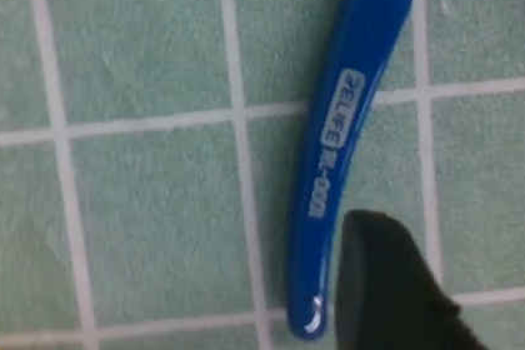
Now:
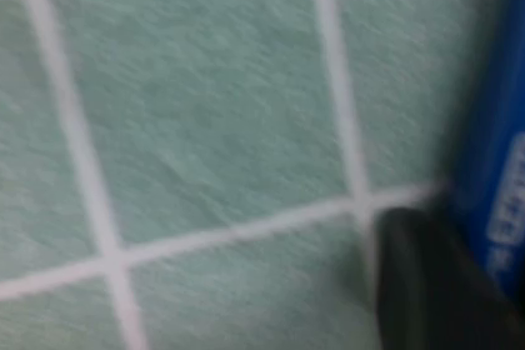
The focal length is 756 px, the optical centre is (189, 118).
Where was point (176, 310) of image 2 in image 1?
[99, 175]
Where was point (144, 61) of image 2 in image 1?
out of view
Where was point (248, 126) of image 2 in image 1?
[163, 45]
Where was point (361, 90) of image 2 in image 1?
[245, 29]
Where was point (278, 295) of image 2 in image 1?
[173, 174]
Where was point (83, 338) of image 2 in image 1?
[31, 185]
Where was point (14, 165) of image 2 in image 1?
out of view
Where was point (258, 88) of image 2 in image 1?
[172, 18]
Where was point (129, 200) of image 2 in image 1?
[74, 87]
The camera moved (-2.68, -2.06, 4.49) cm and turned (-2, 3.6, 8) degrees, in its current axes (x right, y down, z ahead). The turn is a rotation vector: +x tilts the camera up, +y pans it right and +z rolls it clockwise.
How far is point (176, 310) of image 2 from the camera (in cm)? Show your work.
In image 1: (99, 175)
Lens distortion: small
With the camera's turn undone = (99, 175) rotated by (2, -3.6, -8) degrees = (58, 164)
Disparity in y = 164 - 310 = -146 px
Pixels from centre = 164 - 118 = 46 px
Depth = (focal length · move down - pixels from centre · move ahead) / disparity = (756 · (-2.06) - 46 · 4.49) / (-146) = (-1557.36 - 206.54) / (-146) = -1763.9 / (-146) = 12.1 cm
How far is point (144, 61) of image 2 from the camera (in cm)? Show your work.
In image 1: out of view, so can't triangulate
Estimated depth ≈ 11.0 cm
